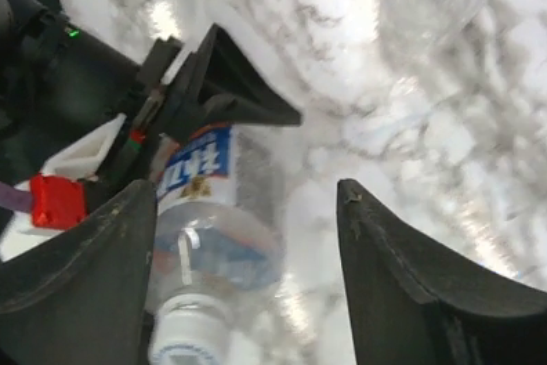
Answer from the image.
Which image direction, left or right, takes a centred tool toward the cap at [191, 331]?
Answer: left
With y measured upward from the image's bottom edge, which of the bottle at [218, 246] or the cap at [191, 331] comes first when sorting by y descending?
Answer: the bottle
